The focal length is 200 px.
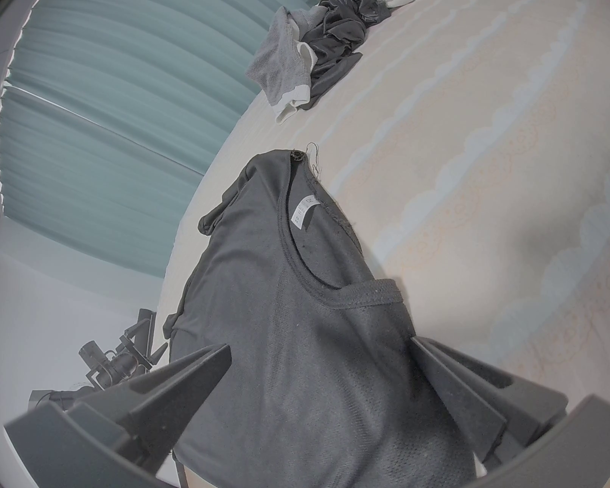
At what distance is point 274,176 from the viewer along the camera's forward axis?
0.799ft

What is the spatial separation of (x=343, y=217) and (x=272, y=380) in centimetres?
13.9

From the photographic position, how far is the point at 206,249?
0.37 metres

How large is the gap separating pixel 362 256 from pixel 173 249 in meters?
1.28

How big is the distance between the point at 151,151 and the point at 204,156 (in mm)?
449

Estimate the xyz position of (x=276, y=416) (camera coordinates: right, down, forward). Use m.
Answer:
(-0.023, 0.129, 0.117)

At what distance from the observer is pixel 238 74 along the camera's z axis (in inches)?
42.78

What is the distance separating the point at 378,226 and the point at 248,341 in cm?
15.8

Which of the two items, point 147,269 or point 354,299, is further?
point 147,269

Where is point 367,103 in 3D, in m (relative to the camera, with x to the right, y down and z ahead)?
(0.063, -0.146, 0.171)

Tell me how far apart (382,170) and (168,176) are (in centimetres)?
188.8

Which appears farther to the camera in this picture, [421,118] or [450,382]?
[421,118]

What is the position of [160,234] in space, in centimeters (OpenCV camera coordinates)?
(-155.8, -10.9, 183.8)

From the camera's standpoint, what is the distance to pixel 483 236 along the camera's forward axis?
71 mm

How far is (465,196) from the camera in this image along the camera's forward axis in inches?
3.25

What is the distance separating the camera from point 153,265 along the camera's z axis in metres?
2.10

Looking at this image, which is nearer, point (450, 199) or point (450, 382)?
point (450, 382)

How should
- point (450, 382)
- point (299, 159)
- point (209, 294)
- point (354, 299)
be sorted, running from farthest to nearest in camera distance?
1. point (209, 294)
2. point (299, 159)
3. point (354, 299)
4. point (450, 382)

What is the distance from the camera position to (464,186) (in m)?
0.08

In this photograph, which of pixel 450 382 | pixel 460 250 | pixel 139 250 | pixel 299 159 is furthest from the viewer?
pixel 139 250

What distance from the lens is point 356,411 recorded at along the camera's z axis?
0.08m

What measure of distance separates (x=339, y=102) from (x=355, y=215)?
175mm

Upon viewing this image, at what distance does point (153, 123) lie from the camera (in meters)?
1.13
